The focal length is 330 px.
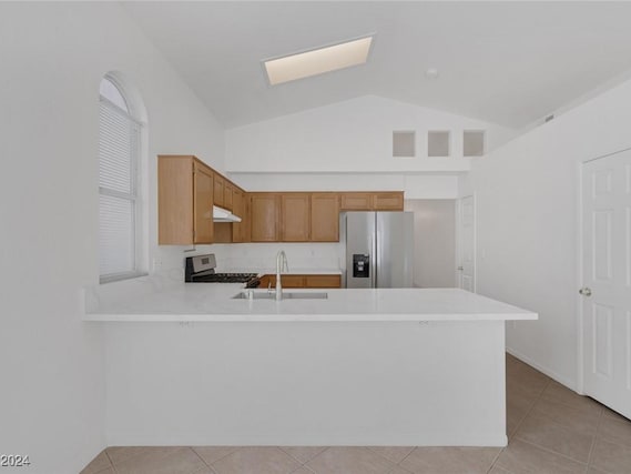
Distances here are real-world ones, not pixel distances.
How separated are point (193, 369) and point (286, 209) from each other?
335 cm

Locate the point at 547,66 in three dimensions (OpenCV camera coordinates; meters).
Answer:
(2.40, -1.77, 3.38)

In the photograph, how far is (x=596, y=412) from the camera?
2.51 metres

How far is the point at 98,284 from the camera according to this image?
2.05 metres

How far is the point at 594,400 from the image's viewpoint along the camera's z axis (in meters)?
2.69

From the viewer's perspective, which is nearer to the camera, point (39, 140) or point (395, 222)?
point (39, 140)

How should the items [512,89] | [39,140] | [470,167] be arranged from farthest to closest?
[470,167]
[512,89]
[39,140]

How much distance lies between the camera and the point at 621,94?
2.45 metres

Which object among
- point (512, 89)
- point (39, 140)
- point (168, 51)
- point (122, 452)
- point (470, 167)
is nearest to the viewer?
point (39, 140)

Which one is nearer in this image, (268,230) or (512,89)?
(512,89)

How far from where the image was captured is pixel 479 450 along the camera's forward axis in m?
2.08

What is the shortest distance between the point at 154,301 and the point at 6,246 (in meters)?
0.98

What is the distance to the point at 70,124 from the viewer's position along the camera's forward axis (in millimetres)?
1845

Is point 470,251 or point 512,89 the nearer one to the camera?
point 512,89

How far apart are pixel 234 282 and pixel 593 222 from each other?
3362 mm

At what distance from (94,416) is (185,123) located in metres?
2.62

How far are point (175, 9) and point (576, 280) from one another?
3854 millimetres

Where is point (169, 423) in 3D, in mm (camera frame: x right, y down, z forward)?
(-951, 1212, 2175)

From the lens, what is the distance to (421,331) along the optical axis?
2149 mm

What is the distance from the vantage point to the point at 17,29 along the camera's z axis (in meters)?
1.53

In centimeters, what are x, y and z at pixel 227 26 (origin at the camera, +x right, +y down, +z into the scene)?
(-67, -162, 256)

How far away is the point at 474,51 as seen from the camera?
11.0 feet

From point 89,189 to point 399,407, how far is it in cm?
235
